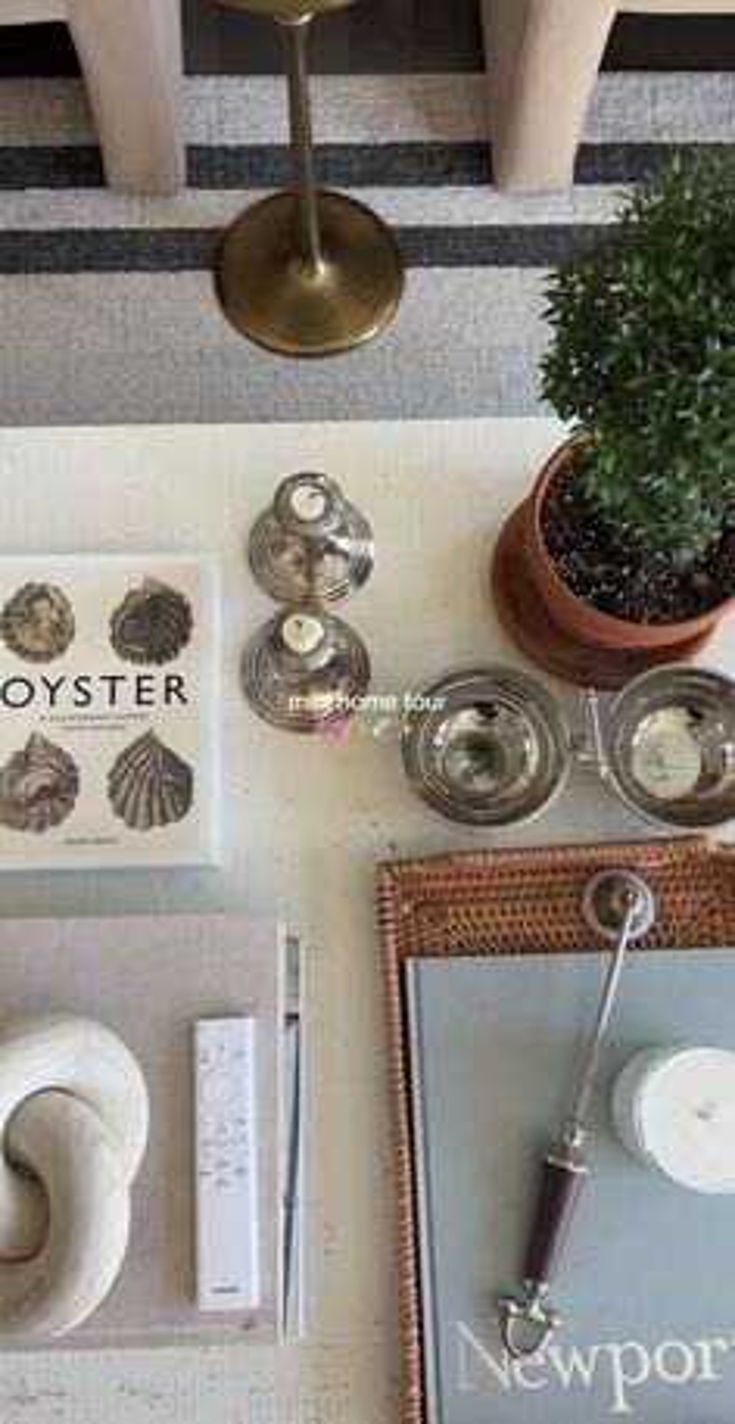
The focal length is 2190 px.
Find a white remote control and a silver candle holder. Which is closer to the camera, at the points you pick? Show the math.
White remote control: pixel (225, 1166), depth ≈ 128.6 cm
Silver candle holder: pixel (312, 543), depth ≈ 141.8 cm
Depths: 128.6 < 141.8
Closer: white remote control
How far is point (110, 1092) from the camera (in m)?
1.206
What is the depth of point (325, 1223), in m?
1.338
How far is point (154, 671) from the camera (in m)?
1.418
